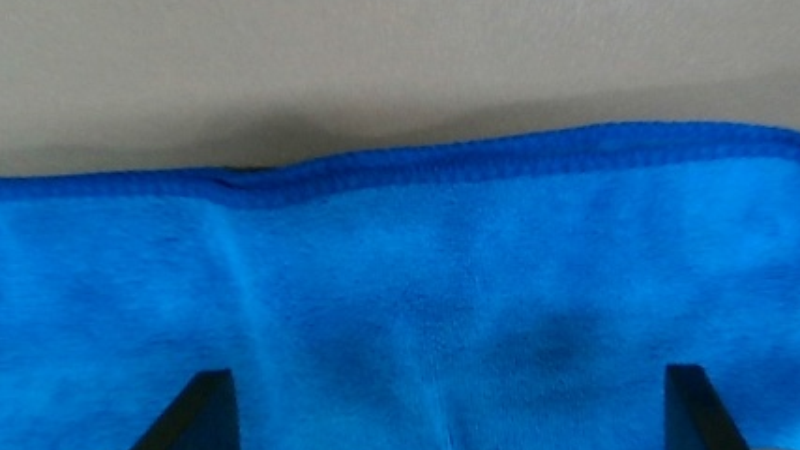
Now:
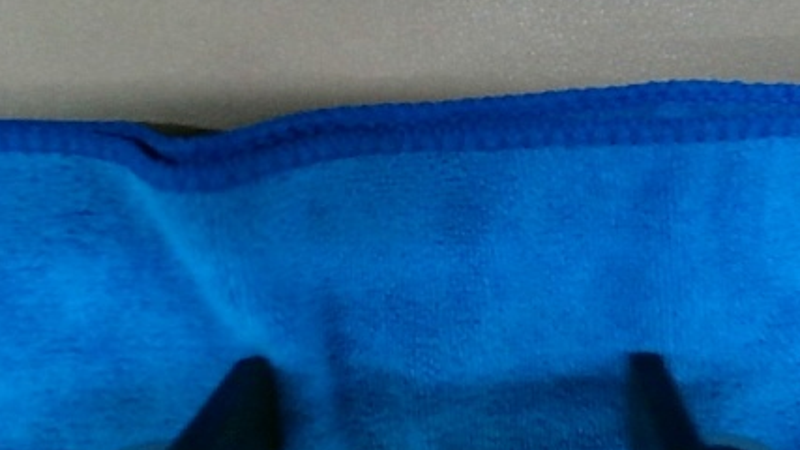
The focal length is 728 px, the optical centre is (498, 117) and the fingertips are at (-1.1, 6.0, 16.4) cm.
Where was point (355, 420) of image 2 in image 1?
[381, 387]
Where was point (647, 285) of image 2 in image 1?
[597, 277]
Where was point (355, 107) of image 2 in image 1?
[373, 150]
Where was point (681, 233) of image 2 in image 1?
[620, 236]
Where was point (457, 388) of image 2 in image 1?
[459, 359]
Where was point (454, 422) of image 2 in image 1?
[457, 384]
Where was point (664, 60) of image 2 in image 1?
[604, 106]
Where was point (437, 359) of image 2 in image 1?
[443, 337]
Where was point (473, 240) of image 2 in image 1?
[465, 248]
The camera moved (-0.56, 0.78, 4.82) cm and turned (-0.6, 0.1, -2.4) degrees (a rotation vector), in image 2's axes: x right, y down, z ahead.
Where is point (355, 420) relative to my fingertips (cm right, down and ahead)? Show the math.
In image 1: (381, 387)
Lens distortion: small
Without the rotation = (381, 387) rotated by (0.6, -0.1, 2.4) degrees = (369, 373)
Parallax in y = 373 - 420 = -47 px
Pixels from centre = 373 - 117 = 256 px
Depth = (focal length * move down - pixels from centre * move ahead) / parallax = (728 * 0.78 - 256 * 4.82) / (-47) = (567.84 - 1233.92) / (-47) = -666.08 / (-47) = 14.2 cm
Right of the camera = (x - centre x) * depth / focal length = (355 - 498) * 14.2 / 728 = -2.8 cm
Down from the camera = (y - centre y) * depth / focal length = (420 - 117) * 14.2 / 728 = 5.9 cm
Offset = (right, down, depth) - fingertips = (-2.8, 5.9, 14.2) - (-1.1, 6.0, 16.4) = (-1.7, -0.1, -2.2) cm
Would the fingertips close on that exact spot? yes
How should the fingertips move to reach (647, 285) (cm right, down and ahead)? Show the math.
In image 1: (597, 277)
Lens distortion: small
Without the rotation = (597, 277) rotated by (0.6, -0.1, 2.4) degrees = (589, 273)
Parallax in x = 589 - 647 = -58 px
Pixels from centre = 589 - 498 = 91 px
Depth = (focal length * move right - pixels from centre * move ahead) / parallax = (728 * (-0.56) - 91 * 4.82) / (-58) = (-407.68 - 438.62) / (-58) = -846.3 / (-58) = 14.6 cm
Right of the camera = (x - centre x) * depth / focal length = (647 - 498) * 14.6 / 728 = 3.0 cm
Down from the camera = (y - centre y) * depth / focal length = (285 - 117) * 14.6 / 728 = 3.4 cm
Offset = (right, down, depth) - fingertips = (3.0, 3.4, 14.6) - (-1.1, 6.0, 16.4) = (4.1, -2.6, -1.8) cm
Would the fingertips close on that exact spot? no
